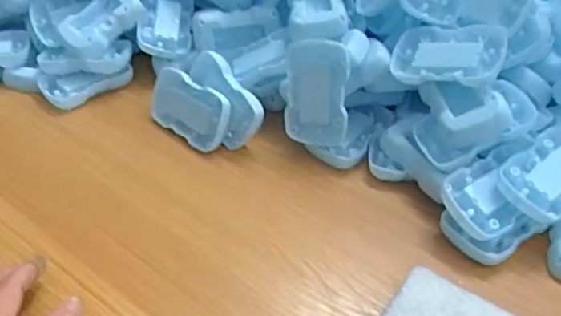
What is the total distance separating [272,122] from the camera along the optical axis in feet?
1.733

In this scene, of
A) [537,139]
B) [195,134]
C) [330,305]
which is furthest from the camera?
[195,134]

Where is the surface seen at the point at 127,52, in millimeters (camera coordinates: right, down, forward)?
(-156, -108, 565)

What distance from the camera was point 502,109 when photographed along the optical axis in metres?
0.424

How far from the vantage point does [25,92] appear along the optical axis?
561mm

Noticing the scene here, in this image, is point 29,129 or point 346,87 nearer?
point 346,87

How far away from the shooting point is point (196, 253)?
15.95 inches

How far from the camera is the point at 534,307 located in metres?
0.387

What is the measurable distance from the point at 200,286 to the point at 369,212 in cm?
14.9

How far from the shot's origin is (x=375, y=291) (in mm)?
389

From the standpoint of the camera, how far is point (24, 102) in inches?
21.75

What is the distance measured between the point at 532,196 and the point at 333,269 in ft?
0.504

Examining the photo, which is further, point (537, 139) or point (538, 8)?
point (538, 8)

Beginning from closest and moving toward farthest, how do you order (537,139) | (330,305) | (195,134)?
(330,305) → (537,139) → (195,134)

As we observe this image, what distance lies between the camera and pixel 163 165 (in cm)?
47.8

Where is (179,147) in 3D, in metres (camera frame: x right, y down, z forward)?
(-0.090, -0.009, 0.497)

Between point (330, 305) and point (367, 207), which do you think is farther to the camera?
point (367, 207)

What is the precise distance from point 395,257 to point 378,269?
0.057ft

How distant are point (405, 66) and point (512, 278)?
0.612ft

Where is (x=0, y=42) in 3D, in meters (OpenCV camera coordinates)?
(-0.298, -0.122, 0.587)

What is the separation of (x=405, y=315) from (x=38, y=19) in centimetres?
46.4

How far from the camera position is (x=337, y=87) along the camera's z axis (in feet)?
1.517

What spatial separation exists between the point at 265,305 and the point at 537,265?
203 mm
